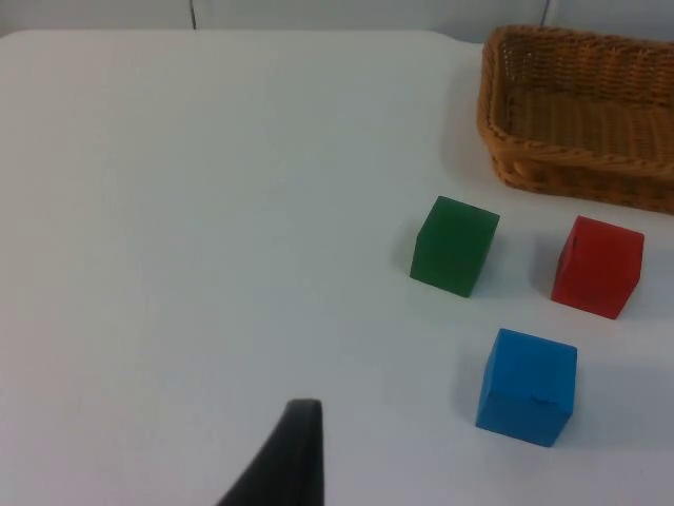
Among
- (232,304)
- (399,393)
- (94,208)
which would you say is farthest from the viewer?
(94,208)

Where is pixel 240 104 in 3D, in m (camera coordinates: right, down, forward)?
(-0.101, -0.160, 0.648)

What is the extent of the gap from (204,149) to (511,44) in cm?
31.4

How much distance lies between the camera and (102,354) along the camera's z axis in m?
0.454

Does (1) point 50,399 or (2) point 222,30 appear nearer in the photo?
(1) point 50,399

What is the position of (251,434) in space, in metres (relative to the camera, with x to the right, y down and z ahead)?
(-0.058, 0.110, 0.420)

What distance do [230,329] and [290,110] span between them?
10.53 inches

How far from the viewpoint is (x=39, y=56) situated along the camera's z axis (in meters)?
0.689

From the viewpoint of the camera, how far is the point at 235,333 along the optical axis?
47.0cm

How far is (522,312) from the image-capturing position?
49.2 cm

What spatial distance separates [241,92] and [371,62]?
5.82 inches

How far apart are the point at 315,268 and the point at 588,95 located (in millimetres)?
348

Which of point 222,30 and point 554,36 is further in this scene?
point 222,30

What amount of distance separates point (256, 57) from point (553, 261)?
15.27 inches

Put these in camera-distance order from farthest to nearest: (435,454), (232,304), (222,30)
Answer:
(222,30), (232,304), (435,454)

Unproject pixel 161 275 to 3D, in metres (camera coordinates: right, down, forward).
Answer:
(-0.139, 0.008, 0.503)

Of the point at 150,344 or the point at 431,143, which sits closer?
the point at 150,344

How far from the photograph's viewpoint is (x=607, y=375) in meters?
0.459

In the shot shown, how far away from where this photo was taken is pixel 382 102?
25.95 inches

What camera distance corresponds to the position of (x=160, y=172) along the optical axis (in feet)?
1.900

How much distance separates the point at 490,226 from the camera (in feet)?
1.578

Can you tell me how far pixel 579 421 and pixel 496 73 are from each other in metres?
0.316

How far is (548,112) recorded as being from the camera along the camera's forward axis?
637 millimetres
